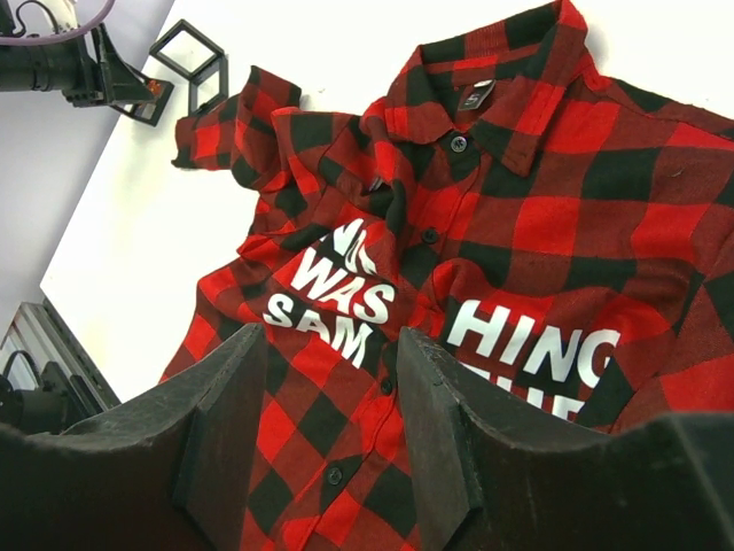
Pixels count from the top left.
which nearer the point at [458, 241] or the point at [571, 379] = the point at [571, 379]
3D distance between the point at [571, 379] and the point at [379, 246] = 14.9 centimetres
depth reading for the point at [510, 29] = 39.0 centimetres
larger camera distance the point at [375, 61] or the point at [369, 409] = the point at [375, 61]
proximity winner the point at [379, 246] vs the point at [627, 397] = the point at [627, 397]
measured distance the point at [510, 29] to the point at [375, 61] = 14.4 centimetres
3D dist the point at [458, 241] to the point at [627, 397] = 15.1 centimetres
